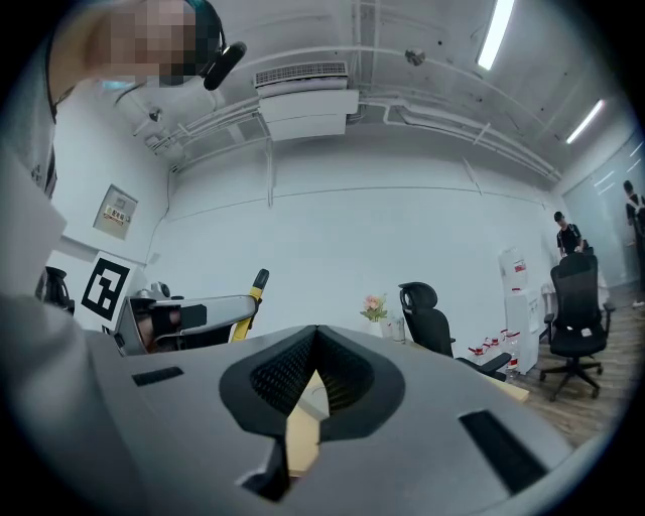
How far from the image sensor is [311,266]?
4.200 feet

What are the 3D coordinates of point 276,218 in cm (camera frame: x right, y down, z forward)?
(-43.0, -33.6, 144.4)

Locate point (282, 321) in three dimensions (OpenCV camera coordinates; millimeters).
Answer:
(-311, 576, 1171)

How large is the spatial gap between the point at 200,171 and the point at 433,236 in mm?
3132

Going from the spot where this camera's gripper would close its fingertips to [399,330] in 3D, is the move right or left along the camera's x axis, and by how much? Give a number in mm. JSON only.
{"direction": "right", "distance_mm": 532}

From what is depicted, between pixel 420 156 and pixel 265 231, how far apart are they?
2108 millimetres

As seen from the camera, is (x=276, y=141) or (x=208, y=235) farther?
(x=276, y=141)

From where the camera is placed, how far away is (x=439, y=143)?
1637 mm

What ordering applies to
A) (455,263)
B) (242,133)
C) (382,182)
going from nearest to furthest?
1. (455,263)
2. (382,182)
3. (242,133)

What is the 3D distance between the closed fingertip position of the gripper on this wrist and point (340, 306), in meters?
1.140

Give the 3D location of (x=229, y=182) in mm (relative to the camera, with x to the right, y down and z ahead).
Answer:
(-1141, -871, 1644)

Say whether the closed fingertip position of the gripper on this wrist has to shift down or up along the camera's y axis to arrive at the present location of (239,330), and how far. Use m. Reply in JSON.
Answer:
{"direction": "down", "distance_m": 0.034}

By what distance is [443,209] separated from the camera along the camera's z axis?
133.2 centimetres

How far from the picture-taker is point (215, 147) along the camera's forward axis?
5.743ft

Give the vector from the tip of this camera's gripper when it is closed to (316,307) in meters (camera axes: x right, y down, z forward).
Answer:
(-0.021, 0.395, 1.074)

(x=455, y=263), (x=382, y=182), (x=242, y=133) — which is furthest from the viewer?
(x=242, y=133)

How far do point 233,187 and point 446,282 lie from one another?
2481 mm

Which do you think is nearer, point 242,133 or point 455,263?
point 455,263

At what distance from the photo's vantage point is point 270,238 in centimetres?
138.9

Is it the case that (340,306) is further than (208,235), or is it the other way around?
(208,235)

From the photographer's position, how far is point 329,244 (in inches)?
52.08

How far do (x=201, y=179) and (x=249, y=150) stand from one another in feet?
2.681

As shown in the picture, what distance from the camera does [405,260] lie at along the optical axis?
48.16 inches

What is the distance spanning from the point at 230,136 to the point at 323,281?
233.9 cm

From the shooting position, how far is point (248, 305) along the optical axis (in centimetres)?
15.5

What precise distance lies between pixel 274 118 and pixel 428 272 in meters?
2.155

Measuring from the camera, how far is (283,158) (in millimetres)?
1698
